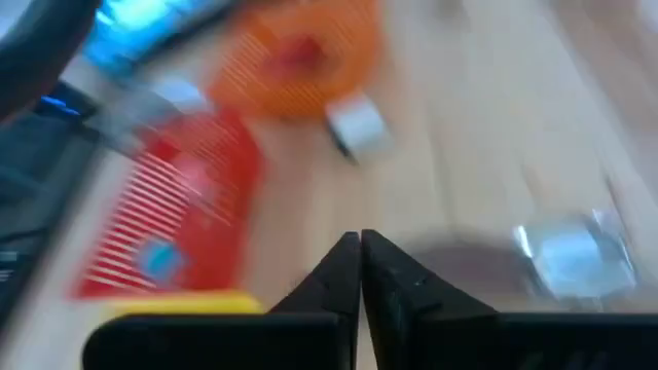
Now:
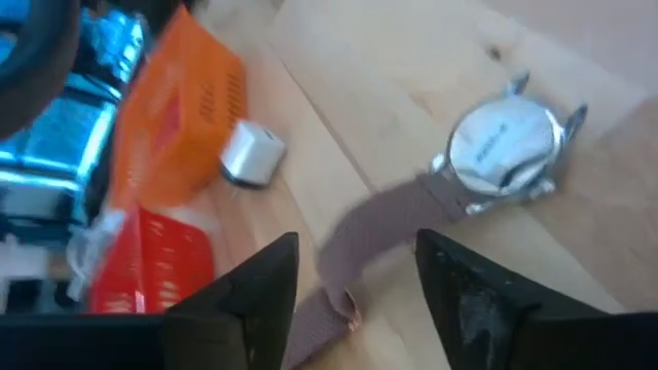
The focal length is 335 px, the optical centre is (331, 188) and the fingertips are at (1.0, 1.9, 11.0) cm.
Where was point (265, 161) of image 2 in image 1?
[366, 138]
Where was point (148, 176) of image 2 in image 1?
[252, 83]
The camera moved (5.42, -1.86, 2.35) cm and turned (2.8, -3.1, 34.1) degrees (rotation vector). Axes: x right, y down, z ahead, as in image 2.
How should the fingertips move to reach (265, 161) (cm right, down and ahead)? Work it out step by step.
Match in image 1: (366, 138)
Lens distortion: small
Without the rotation = (366, 138) rotated by (-2.8, 3.1, -34.1) degrees = (354, 137)
Disparity in x = 354 - 265 = 89 px
Pixels from centre = 354 - 331 = 23 px
Depth = (focal length × move right - pixels from centre × move ahead) / disparity = (335 × 5.42 - 23 × 2.35) / 89 = (1815.7 - 54.05) / 89 = 1761.65 / 89 = 19.8 cm
Right of the camera = (x - centre x) × depth / focal length = (265 - 331) × 19.8 / 335 = -3.9 cm
Down from the camera = (y - centre y) × depth / focal length = (161 - 188) × 19.8 / 335 = -1.6 cm
Offset = (right, down, depth) - fingertips = (-3.9, -1.6, 19.8) - (1.0, 1.9, 11.0) = (-4.9, -3.5, 8.8) cm
If I closed now, would that point be between the fingertips? no
